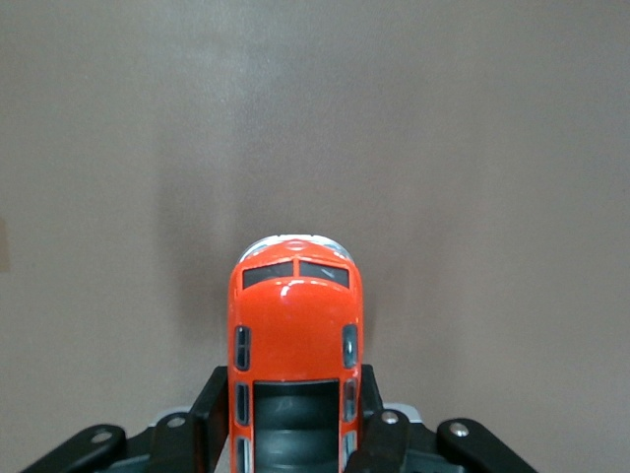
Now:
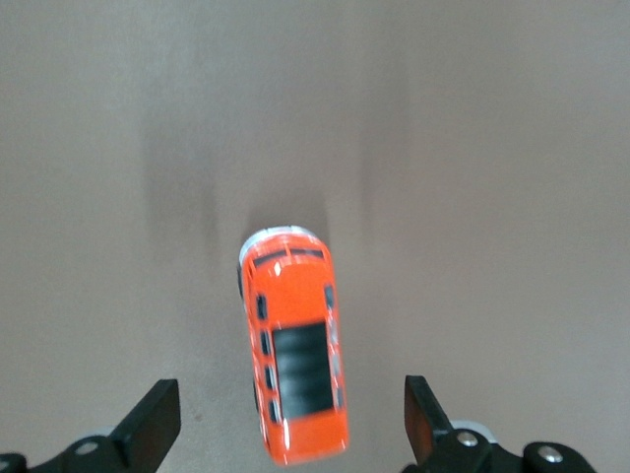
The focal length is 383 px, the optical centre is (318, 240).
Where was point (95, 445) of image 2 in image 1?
on the gripper
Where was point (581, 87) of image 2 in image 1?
out of view
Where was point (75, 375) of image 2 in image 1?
out of view
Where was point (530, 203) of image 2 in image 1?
out of view
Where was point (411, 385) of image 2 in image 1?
on the gripper
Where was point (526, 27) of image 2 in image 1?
out of view
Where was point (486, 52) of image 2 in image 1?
out of view
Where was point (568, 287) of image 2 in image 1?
out of view
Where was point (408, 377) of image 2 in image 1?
on the gripper
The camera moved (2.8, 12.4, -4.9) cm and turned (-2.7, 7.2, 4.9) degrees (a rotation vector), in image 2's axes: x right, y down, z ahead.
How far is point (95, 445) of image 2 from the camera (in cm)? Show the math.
In image 1: it moves with the camera, so can't triangulate
Depth ≈ 10.4 cm
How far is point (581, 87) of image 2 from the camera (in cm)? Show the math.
In image 1: out of view, so can't triangulate
Depth ≈ 27.3 cm
